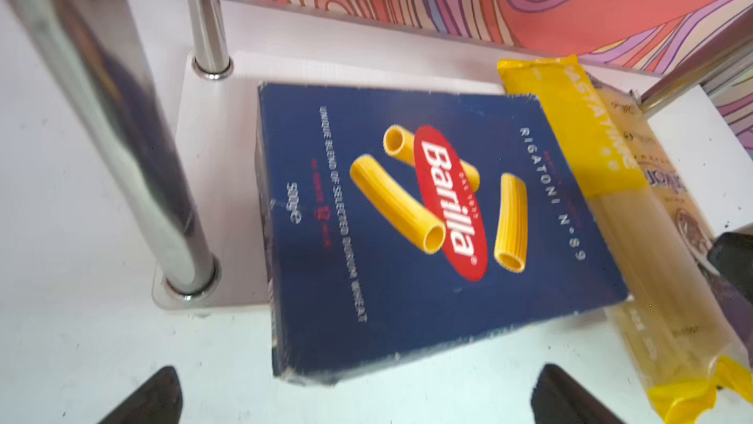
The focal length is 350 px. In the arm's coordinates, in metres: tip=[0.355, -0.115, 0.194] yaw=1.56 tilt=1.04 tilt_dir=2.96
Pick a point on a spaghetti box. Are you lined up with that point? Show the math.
Spaghetti box: pixel (434, 241)
Going straight down, the gripper lands at: (278, 411)
Error right in the image ≈ 0.057 m
Error up in the image ≈ 0.068 m
Image right, in the arm's axes = (cos(yaw), sin(yaw)) = (cos(1.56), sin(1.56)) = (0.011, 1.000)
Image up, in the arm's axes = (-sin(yaw), cos(yaw)) = (-1.000, 0.011)
Move = error right × image right + error up × image up = 0.057 × (0.011, 1.000) + 0.068 × (-1.000, 0.011) = (-0.067, 0.058) m
Goal = tip + move = (0.355, -0.115) + (-0.067, 0.058) = (0.288, -0.057) m
Length of the move = √((-0.067)² + 0.058²) = 0.089 m
Lined up (within 0.02 m)? 0.089 ≥ 0.02, so no
